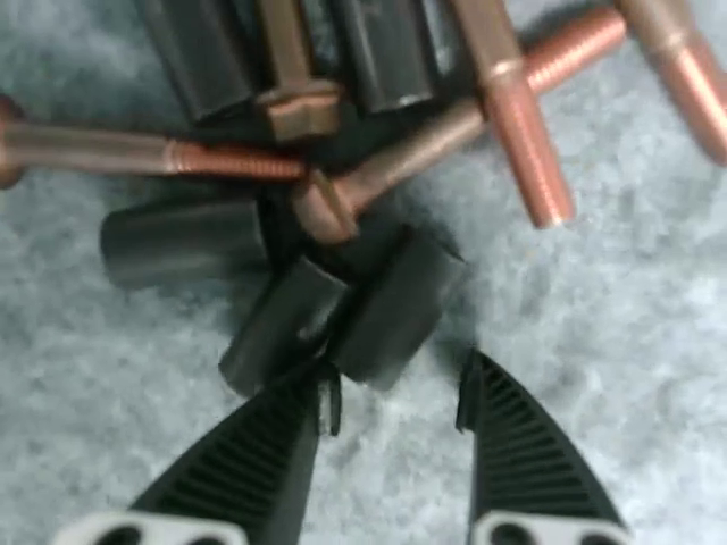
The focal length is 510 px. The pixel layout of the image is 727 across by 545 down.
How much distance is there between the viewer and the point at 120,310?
0.122 meters

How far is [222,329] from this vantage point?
122 mm

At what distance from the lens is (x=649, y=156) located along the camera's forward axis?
111 millimetres

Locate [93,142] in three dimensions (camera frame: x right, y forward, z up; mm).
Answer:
(-58, 106, 27)

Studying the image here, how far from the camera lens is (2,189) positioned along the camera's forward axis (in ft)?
0.369

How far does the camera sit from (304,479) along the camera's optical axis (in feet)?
0.344

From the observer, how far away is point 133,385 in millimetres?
126

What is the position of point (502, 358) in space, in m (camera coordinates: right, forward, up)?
(0.030, 0.122, -0.020)

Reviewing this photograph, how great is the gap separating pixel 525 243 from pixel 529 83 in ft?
0.111

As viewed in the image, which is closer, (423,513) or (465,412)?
(465,412)

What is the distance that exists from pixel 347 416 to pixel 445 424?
0.080ft

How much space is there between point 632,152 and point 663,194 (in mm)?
12

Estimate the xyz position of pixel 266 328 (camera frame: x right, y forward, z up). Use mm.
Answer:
(-23, 107, -12)

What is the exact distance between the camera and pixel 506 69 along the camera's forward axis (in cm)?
9.4

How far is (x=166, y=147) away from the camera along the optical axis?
106 mm

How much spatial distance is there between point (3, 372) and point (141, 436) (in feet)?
0.121

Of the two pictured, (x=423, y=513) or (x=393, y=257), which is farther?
(x=423, y=513)

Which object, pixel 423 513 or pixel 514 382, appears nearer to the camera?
pixel 514 382

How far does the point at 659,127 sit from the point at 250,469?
10.6 cm

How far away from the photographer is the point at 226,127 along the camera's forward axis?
0.364 ft

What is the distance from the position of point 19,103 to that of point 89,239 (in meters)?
0.032
